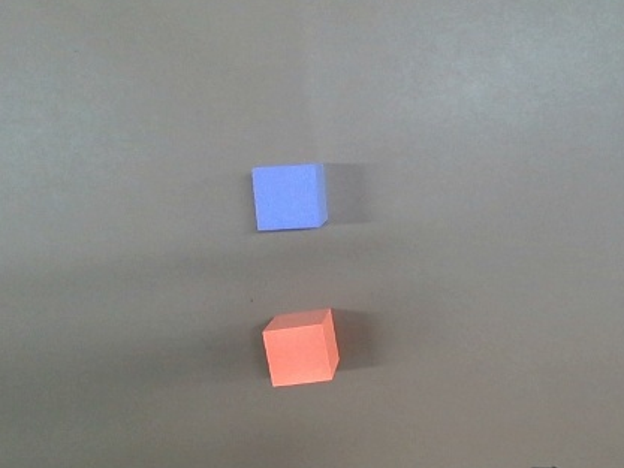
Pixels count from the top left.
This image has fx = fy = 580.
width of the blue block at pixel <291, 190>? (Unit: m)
0.067 metres or so.
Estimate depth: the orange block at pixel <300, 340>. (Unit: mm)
It's 577 millimetres away.
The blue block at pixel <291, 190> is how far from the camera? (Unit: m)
The camera is 0.549 metres from the blue block at pixel <291, 190>.
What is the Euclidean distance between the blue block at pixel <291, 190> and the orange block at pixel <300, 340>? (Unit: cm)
They're about 14.8 centimetres apart.
